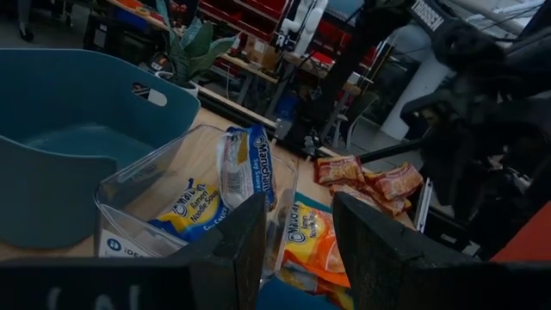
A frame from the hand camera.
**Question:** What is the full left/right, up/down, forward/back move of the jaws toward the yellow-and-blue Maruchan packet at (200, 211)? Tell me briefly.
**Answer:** 10.1 centimetres left, 11.4 centimetres down and 18.7 centimetres forward.

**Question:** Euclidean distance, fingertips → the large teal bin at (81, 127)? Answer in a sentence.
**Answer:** The fingertips are 44.8 centimetres from the large teal bin at (81, 127).

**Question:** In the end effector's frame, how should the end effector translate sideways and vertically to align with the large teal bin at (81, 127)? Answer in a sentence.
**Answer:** The alignment correction needed for the large teal bin at (81, 127) in the gripper's own frame is 31.3 centimetres left and 4.6 centimetres down.

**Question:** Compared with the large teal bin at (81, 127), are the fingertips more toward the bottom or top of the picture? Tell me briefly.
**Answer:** The fingertips are nearer the bottom of the picture than the large teal bin at (81, 127).

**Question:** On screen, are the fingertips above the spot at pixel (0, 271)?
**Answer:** Yes.

